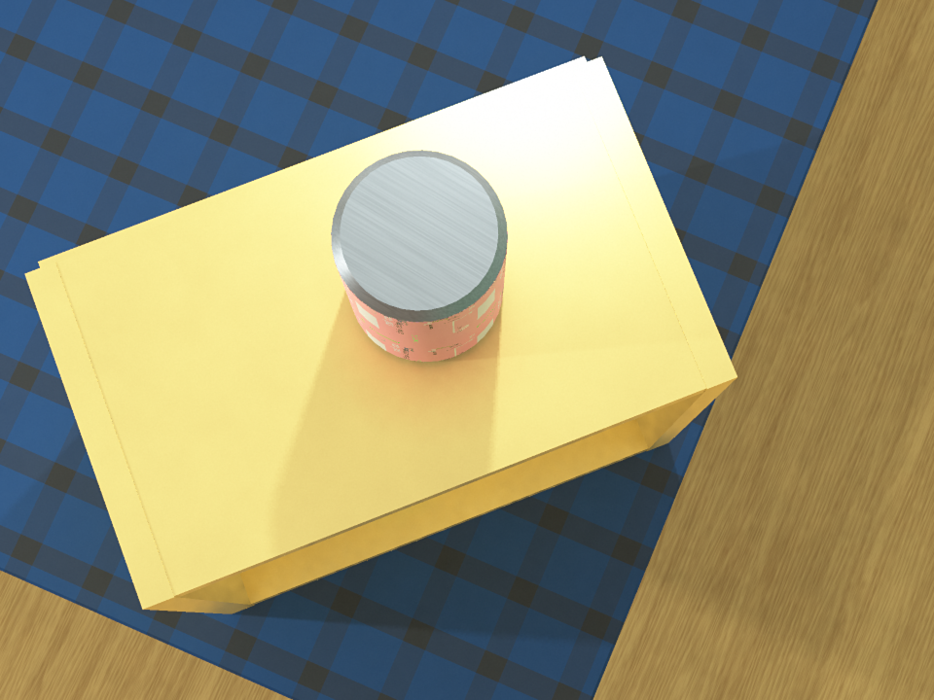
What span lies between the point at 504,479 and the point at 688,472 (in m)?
0.892

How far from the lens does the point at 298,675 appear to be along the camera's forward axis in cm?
101.8

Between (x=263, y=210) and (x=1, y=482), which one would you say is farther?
(x=1, y=482)

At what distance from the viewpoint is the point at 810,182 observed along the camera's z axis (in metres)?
1.939

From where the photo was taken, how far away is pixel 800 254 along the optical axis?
1924 mm

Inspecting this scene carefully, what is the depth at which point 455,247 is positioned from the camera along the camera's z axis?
66.7cm

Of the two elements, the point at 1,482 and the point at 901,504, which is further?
the point at 901,504

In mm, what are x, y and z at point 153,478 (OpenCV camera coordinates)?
(-149, 61, 761)

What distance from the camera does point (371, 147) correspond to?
2.586ft

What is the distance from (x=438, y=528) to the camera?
3.337ft

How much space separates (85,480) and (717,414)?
3.314 ft

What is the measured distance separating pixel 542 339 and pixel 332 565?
305 mm

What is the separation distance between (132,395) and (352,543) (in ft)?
0.924

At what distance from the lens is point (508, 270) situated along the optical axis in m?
0.777

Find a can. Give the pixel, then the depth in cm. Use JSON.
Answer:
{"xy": [421, 254], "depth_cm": 66.6}

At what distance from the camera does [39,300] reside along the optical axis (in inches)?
30.53

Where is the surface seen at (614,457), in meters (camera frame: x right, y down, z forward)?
(0.094, 0.069, 1.024)

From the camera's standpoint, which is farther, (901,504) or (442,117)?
(901,504)
